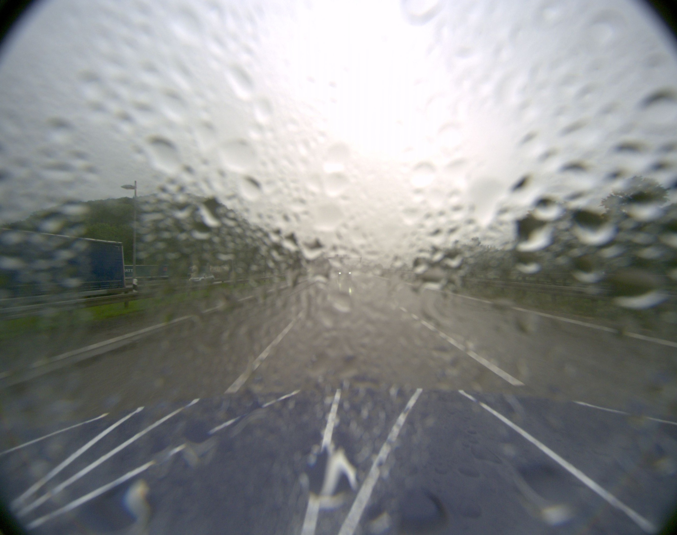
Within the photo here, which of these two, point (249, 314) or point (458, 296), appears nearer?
point (249, 314)

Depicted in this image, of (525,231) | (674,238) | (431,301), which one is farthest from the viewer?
(525,231)

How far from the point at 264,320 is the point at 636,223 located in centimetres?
3823

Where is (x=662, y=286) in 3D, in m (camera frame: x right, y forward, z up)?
(7.27, 5.36, -0.38)

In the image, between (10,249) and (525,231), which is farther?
(525,231)

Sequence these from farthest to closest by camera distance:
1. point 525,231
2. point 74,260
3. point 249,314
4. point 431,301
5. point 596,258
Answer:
point 525,231 > point 596,258 > point 74,260 > point 431,301 > point 249,314

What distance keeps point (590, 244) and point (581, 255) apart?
64.0 inches

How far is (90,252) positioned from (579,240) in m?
53.5

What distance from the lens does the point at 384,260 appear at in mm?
2897

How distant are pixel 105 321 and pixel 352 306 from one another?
8759 mm

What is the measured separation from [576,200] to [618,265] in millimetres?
12163

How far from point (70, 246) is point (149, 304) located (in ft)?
19.2

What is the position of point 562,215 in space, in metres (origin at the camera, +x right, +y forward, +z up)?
(32.97, 35.20, 8.12)

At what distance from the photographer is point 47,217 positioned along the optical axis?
7536 cm

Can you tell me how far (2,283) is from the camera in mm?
10582

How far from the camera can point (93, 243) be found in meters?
14.6

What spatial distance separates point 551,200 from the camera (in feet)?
115

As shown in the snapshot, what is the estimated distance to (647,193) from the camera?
943 inches

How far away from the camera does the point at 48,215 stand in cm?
7540

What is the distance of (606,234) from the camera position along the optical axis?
29057 millimetres

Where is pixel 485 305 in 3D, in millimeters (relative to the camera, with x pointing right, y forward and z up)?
(5738, 9390, -1384)

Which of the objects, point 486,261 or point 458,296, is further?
point 486,261

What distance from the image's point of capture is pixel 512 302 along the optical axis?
9775mm
